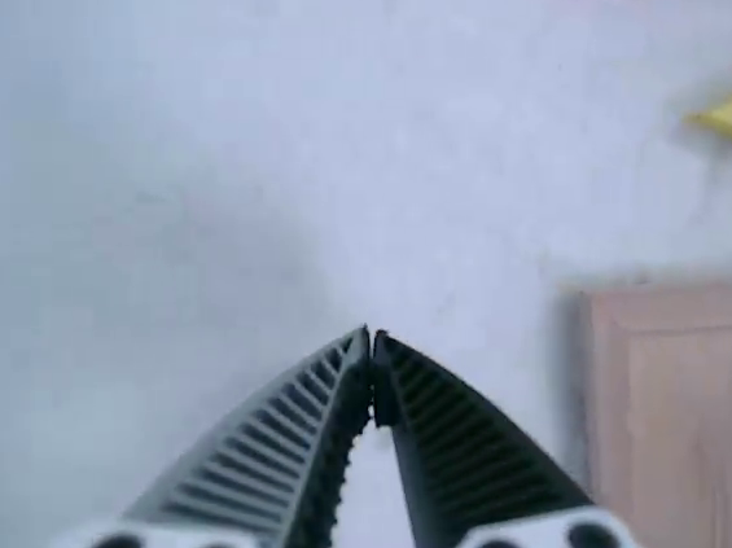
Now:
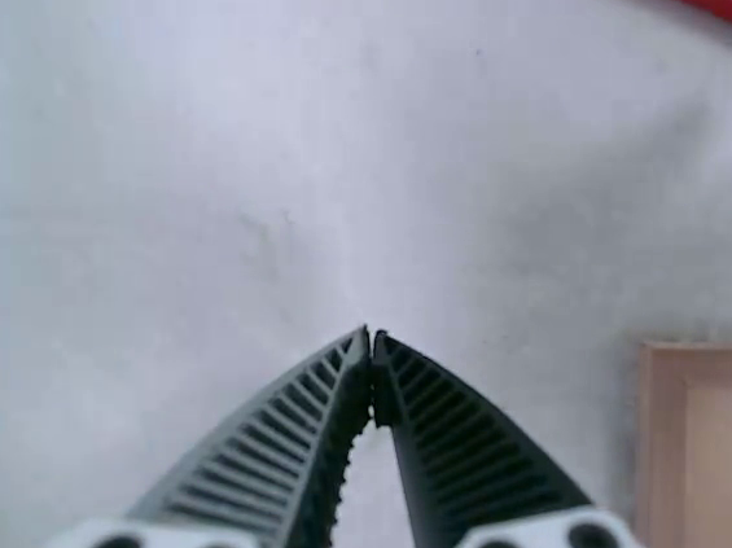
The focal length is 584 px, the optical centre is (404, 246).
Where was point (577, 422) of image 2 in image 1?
[523, 378]
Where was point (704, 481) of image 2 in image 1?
[654, 424]
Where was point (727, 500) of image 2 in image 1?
[679, 441]
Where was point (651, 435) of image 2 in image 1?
[597, 384]
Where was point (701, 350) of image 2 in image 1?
[641, 296]
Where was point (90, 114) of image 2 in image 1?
out of view
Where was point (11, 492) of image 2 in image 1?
out of view
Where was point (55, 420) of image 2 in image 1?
out of view
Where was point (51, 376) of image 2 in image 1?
out of view
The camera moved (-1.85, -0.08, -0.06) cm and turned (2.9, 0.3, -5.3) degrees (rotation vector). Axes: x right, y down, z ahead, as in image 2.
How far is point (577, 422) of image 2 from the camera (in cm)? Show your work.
In image 1: (523, 378)
Lens distortion: small
Without the rotation = (523, 378) rotated by (-2.9, -0.3, 5.3) degrees = (507, 420)
Shift in x = 507 - 577 = -70 px
Pixels from centre = 507 - 404 = 103 px
Depth = (focal length * move right - pixels from centre * move ahead) / shift = (584 * (-1.85) - 103 * (-0.06)) / (-70) = (-1080.4 - (-6.18)) / (-70) = -1074.22 / (-70) = 15.3 cm
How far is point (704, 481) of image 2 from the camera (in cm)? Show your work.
In image 1: (654, 424)
Lens distortion: small
Without the rotation = (654, 424) rotated by (-2.9, -0.3, 5.3) degrees = (636, 479)
Shift in x = 636 - 704 = -68 px
Pixels from centre = 636 - 404 = 232 px
Depth = (focal length * move right - pixels from centre * move ahead) / shift = (584 * (-1.85) - 232 * (-0.06)) / (-68) = (-1080.4 - (-13.92)) / (-68) = -1066.48 / (-68) = 15.7 cm
